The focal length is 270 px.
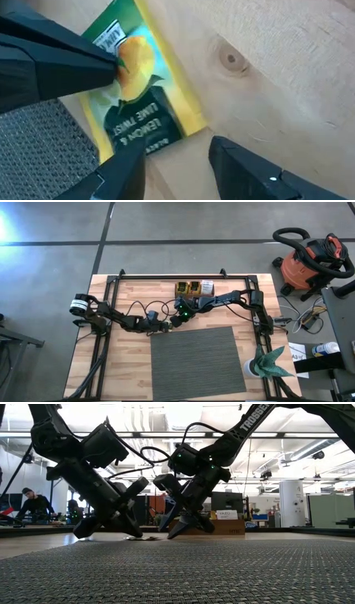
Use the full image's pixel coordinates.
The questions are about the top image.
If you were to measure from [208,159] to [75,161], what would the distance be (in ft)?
0.246

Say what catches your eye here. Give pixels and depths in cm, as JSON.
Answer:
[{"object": "sachet", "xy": [137, 94], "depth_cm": 11.0}]

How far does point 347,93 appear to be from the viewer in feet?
0.240

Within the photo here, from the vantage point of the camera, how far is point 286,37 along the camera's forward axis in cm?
7.9

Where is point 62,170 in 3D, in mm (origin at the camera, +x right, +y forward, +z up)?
(-62, 140, -38)

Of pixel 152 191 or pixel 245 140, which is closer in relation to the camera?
pixel 245 140

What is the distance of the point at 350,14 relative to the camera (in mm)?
71

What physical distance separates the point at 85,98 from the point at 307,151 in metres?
0.096

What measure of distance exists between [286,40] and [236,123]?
2.9cm

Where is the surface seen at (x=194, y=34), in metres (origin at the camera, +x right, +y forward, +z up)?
(0.006, 0.094, 0.023)

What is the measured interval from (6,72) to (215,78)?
81 millimetres

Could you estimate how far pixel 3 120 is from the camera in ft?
0.560

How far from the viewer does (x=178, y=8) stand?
9.7 cm

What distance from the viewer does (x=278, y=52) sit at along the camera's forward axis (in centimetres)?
8.1

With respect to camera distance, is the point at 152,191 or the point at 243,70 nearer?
the point at 243,70

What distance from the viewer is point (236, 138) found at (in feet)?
0.295

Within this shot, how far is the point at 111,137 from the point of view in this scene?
0.392 ft
